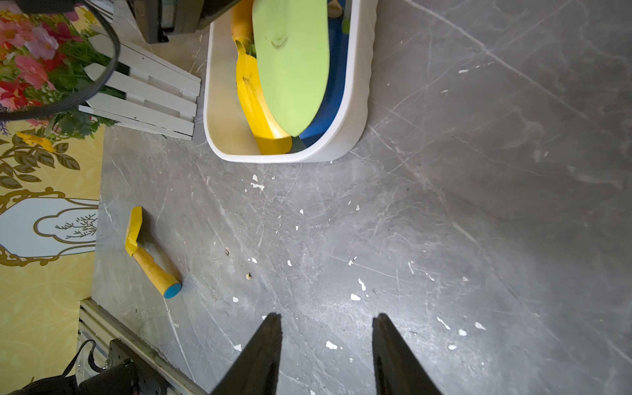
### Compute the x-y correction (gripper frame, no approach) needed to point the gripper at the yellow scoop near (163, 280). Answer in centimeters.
left 24.1, down 16.4

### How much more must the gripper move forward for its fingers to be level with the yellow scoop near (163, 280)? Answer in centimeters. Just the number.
18.3

